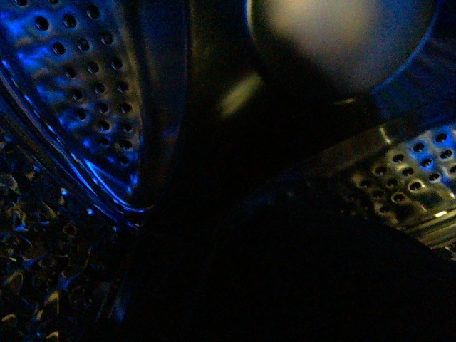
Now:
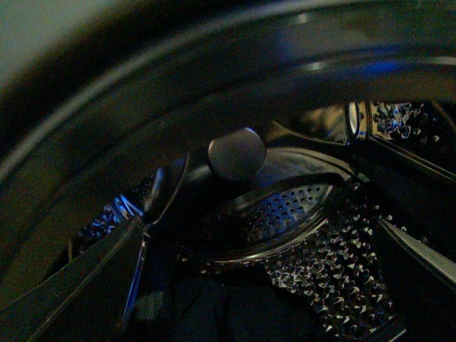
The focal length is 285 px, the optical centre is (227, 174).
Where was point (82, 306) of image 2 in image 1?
on the gripper
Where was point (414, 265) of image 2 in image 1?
on the gripper
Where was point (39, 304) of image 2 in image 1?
on the gripper
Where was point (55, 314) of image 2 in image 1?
on the gripper
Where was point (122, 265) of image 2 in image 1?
on the gripper
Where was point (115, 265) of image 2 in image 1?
on the gripper
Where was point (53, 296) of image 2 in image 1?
on the gripper
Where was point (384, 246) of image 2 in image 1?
on the gripper
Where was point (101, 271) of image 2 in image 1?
on the gripper
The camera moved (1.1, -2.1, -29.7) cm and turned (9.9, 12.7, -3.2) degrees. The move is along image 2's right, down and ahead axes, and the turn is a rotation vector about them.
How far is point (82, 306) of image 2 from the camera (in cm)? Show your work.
In image 1: it moves with the camera, so can't triangulate
Depth ≈ 6.8 cm
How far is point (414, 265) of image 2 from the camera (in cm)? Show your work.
In image 1: it moves with the camera, so can't triangulate
Depth ≈ 7.9 cm
